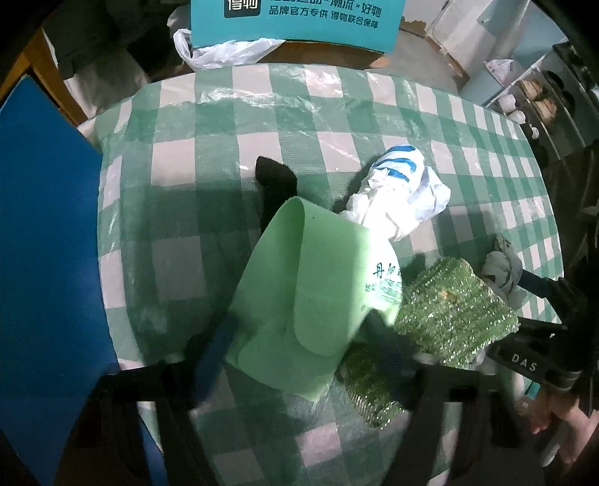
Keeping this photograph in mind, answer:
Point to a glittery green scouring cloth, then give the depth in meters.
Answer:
[453, 310], 0.101 meters

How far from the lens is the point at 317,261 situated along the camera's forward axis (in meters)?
0.086

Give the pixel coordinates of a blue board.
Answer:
[45,261]

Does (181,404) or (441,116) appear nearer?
(181,404)

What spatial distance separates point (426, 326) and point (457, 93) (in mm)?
1388

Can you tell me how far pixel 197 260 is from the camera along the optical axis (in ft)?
0.396

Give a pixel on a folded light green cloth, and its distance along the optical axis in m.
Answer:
(303, 284), 0.084 m

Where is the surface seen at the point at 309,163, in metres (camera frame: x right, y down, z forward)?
(0.008, -0.062, 0.152)

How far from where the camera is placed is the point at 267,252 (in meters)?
0.092

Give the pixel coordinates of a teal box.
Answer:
(295, 19)

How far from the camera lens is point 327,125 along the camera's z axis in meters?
0.157

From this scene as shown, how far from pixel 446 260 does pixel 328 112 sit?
140 millimetres

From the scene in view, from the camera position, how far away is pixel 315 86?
151 mm

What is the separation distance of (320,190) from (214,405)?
15.4 cm

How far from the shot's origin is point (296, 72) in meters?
0.146

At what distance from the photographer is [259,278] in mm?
92

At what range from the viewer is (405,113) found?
172 mm

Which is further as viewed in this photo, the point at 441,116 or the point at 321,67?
the point at 441,116

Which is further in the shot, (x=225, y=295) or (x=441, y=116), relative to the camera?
(x=441, y=116)

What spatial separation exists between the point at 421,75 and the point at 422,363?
126.6 centimetres

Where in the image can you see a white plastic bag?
[224,51]

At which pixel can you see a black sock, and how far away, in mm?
(274, 179), 140 mm

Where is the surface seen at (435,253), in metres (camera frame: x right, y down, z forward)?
(0.116, 0.001, 0.168)
